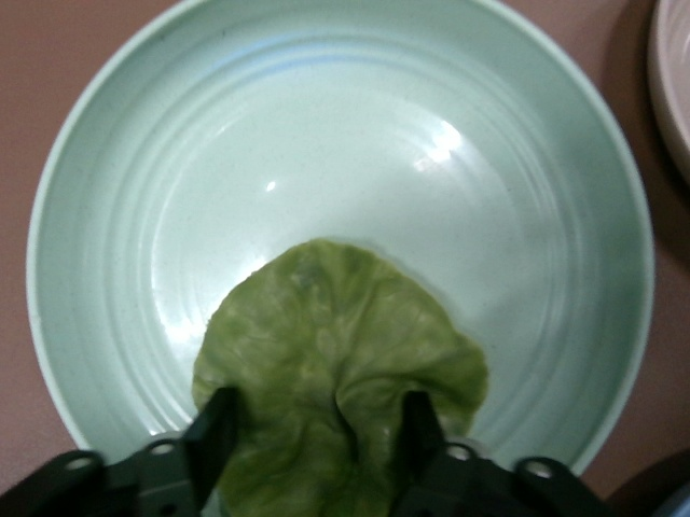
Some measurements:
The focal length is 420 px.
The z-distance from the camera to the plate at (x=325, y=130) is 0.172 metres.
The direct distance between the lettuce at (x=333, y=324) and the plate at (x=325, y=130) works out to 0.081 metres.
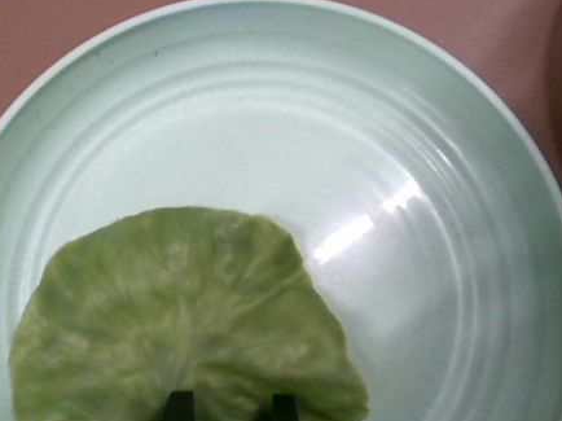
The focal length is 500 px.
The z-distance from the camera to the lettuce at (x=185, y=346) is 0.146 metres.
The direct distance between the lettuce at (x=185, y=346) and the mint plate at (x=468, y=192) works out to 0.111 metres.
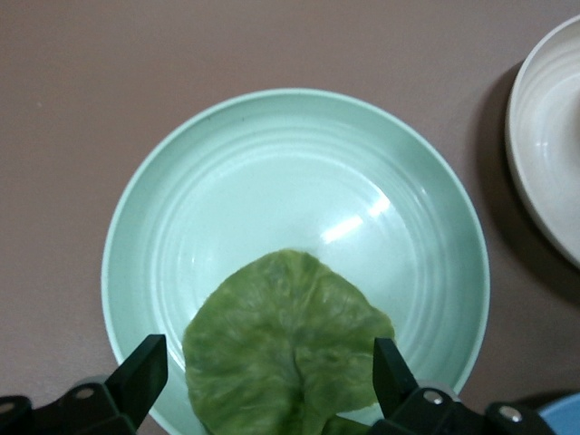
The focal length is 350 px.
The z-distance from the camera to the lettuce at (x=285, y=348) is 0.187 metres.
The direct distance between the lettuce at (x=285, y=348) and the surface at (x=192, y=130) works out to 0.129 metres.
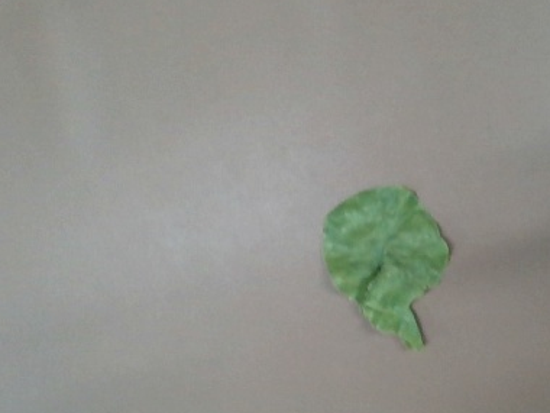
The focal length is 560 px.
The z-distance from the camera to the surface at (x=193, y=78) is 0.538 metres.
The direct distance between the lettuce at (x=384, y=260) and the surface at (x=112, y=370) works out to 0.291 metres.
